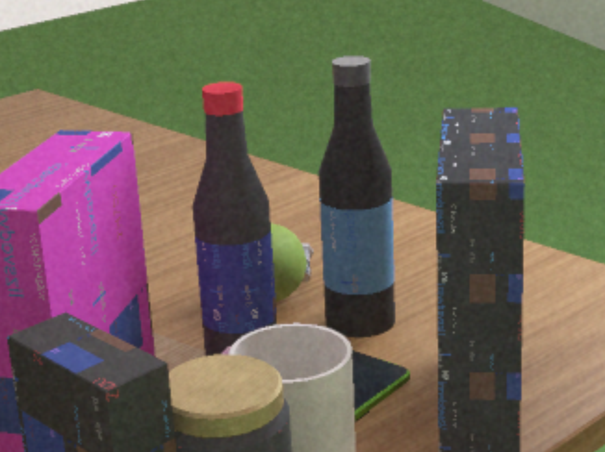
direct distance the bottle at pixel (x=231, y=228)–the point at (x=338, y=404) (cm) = 21
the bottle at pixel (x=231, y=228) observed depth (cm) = 92
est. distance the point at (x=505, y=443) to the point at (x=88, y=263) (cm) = 31
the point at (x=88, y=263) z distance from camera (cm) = 82
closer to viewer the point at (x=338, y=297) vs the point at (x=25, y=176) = point at (x=25, y=176)
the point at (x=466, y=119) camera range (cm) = 88
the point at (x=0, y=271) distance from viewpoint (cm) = 77
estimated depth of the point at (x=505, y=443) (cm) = 83
